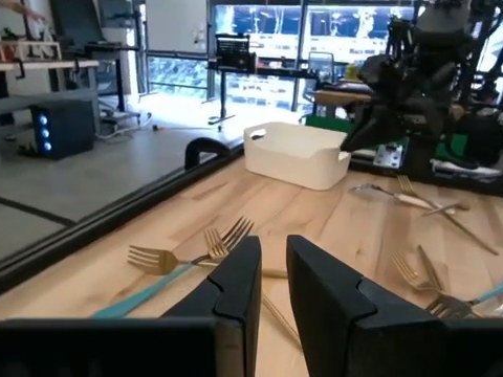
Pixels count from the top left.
Would a sideways shift to the camera's left take the gripper away from or toward the gold fork @ (213, 237)? Answer: Toward.
After a horizontal flip of the image, would the turquoise handle @ (125, 307) sit on the left side of the gold fork @ (213, 237)? Answer: No.
